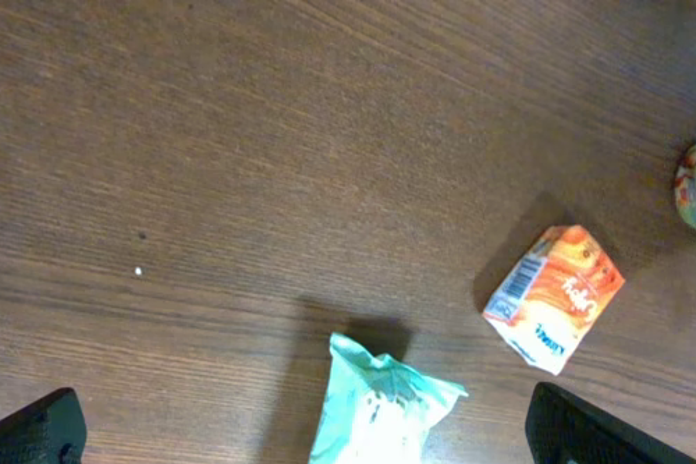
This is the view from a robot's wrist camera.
width across the packet at (547, 304): 55mm.
the packet at (547, 304) z distance from camera: 256mm.
length of the packet at (547, 304): 79mm.
